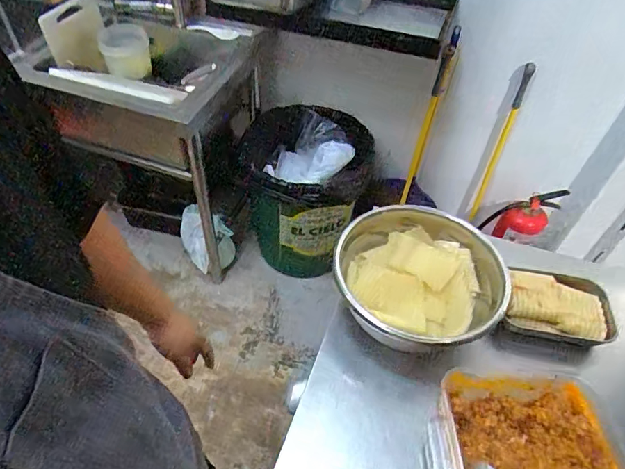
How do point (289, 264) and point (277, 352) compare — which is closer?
point (277, 352)

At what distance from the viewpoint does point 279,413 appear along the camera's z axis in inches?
54.13

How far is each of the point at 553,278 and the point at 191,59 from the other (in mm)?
1172

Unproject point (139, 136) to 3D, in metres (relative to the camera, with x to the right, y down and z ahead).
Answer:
(-0.509, -0.288, 1.282)

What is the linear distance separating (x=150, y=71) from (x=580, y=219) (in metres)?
1.515

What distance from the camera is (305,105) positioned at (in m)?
1.536

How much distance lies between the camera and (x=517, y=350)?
74.9cm

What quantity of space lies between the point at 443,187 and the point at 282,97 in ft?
2.320

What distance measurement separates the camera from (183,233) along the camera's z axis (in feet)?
5.173

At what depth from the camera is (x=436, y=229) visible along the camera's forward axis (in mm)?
796

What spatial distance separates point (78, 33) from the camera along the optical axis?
141.1cm

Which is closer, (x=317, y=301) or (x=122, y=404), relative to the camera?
(x=122, y=404)

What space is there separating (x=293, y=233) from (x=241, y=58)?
0.569 metres

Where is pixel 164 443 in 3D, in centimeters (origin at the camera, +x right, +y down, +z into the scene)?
(-10.7, 15.1, 31.5)

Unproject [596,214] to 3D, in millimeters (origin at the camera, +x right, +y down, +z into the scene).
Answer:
(930, -66, 1512)

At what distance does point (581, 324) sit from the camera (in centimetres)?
72.4

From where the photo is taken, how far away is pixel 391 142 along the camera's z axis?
1.530 meters

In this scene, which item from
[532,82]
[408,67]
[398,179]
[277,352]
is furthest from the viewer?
[398,179]

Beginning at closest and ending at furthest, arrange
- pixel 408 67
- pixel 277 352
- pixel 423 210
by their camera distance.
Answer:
pixel 423 210 < pixel 408 67 < pixel 277 352

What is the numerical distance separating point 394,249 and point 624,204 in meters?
1.080

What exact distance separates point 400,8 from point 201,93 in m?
0.642

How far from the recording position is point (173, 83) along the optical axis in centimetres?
142.1

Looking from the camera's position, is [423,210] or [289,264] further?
[289,264]
